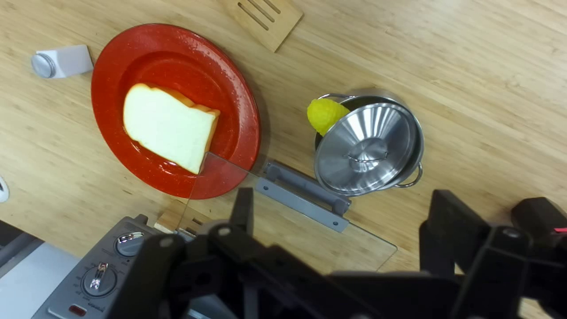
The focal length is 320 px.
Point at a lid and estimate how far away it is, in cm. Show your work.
Position in the image: (366, 145)
Edge pixels: (321, 184), (410, 114)
Size in the image = √((410 - 321)² + (184 - 114)²) = 113 px
Physical size ≈ 12.3 cm
Depth = focal length × physical size / size in the image = 320 × 12.3 / 113 = 34.8 cm
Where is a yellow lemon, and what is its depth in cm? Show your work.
Position in the image: (325, 111)
Edge pixels: (311, 124), (335, 102)
Size in the image = √((335 - 311)² + (124 - 102)²) = 33 px
Physical size ≈ 3.4 cm
Depth = focal length × physical size / size in the image = 320 × 3.4 / 33 = 33.0 cm
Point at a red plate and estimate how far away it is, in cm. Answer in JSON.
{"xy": [158, 54], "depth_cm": 43.9}
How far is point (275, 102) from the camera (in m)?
0.438
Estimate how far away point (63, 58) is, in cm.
42.9
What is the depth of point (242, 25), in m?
0.397
